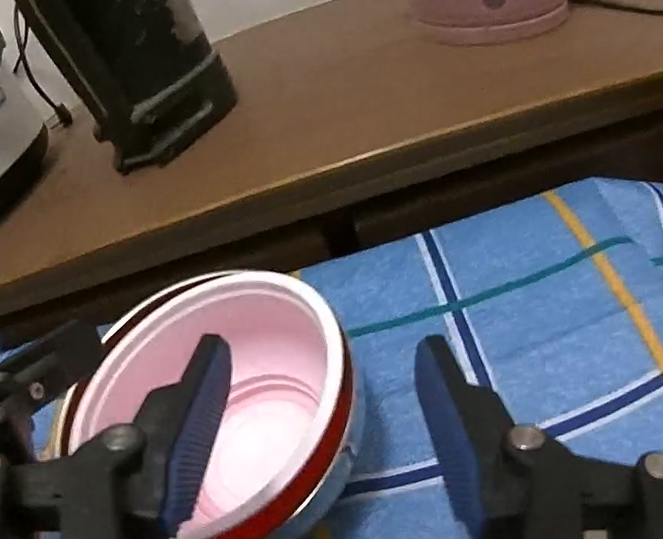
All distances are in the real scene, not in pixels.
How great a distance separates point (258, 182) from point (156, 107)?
0.361 feet

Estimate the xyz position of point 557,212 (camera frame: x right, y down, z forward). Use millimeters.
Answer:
(128, -30, 245)

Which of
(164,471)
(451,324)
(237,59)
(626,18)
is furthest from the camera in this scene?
(237,59)

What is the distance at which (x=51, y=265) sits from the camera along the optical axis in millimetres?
288

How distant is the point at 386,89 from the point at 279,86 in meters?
0.106

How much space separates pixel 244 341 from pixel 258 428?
3.9cm

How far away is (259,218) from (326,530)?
6.99 inches

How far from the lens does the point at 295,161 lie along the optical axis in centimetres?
27.8

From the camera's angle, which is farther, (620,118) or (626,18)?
(626,18)

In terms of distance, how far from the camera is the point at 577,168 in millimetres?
278

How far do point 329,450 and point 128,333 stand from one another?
11.6 cm

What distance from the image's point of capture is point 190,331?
0.203 metres

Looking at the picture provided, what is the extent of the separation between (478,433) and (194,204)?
236 millimetres

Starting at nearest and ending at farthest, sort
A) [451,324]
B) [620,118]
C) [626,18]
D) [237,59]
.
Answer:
[451,324] < [620,118] < [626,18] < [237,59]

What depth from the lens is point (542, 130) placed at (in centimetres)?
25.5

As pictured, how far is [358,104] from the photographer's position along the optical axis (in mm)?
307

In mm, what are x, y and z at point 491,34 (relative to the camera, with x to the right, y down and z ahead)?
(123, -175, 311)

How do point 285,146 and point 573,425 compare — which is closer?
point 573,425

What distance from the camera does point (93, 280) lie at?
298 mm

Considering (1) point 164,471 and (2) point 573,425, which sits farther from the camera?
(2) point 573,425

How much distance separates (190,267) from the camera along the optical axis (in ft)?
0.991

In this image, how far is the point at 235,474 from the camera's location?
19.4 cm

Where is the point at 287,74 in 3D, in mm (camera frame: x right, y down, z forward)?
(-38, -169, 387)
